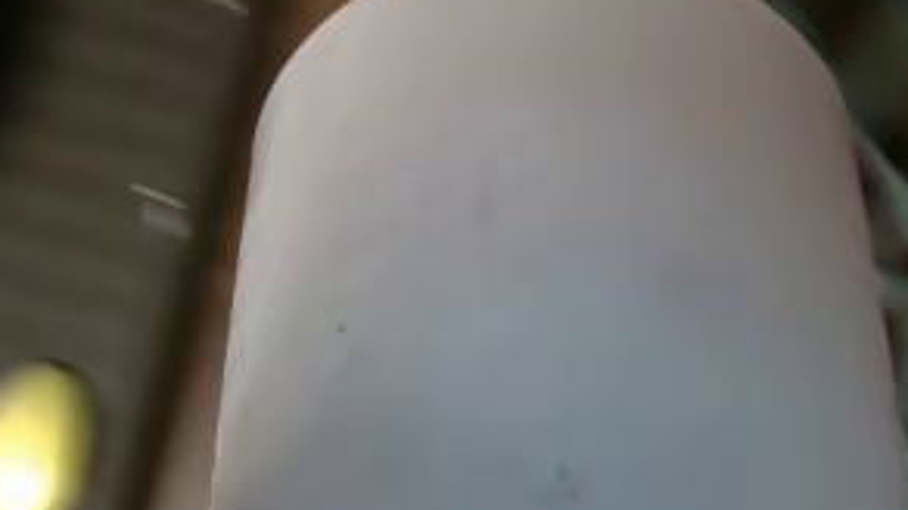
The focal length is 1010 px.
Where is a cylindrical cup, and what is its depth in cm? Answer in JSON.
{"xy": [564, 337], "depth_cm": 8.0}
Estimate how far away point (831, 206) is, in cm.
9.9
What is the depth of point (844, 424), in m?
0.088
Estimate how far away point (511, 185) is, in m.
0.085
